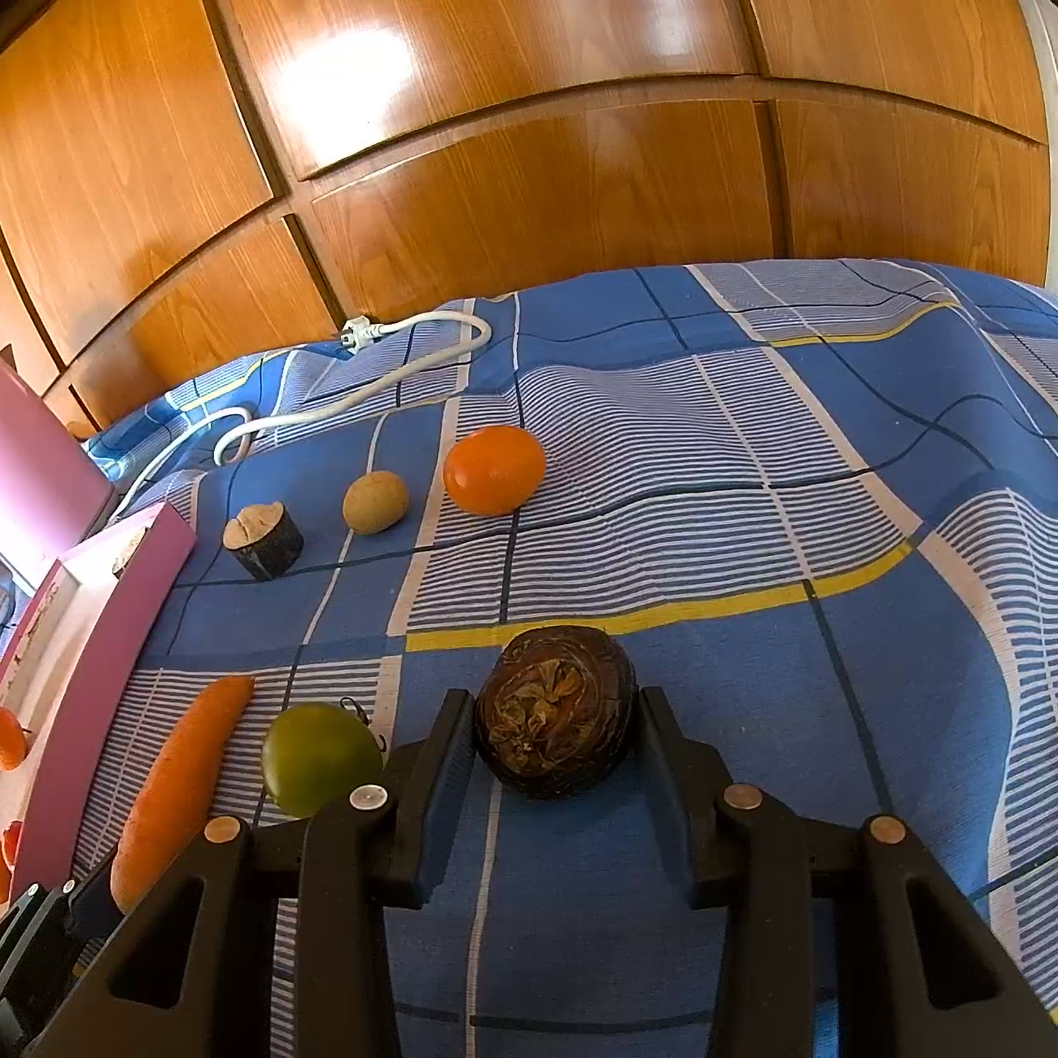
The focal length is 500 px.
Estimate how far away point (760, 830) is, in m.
0.067
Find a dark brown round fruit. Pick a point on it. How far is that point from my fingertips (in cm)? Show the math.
Where the fingertips would meet: at (557, 705), depth ≈ 12.9 cm
Dark brown round fruit: at (557, 721), depth ≈ 10.3 cm
Forward = object depth - fingertip depth = 10.3 - 12.9 = -2.6 cm
Right of the fingertips ≈ 0.0 cm
Down from the fingertips ≈ -0.4 cm
Distance = √(forward² + right² + down²) = √((-2.6)² + 0.0² + (-0.4)²) = 2.6 cm
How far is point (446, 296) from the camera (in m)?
0.370
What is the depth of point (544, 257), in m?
0.349
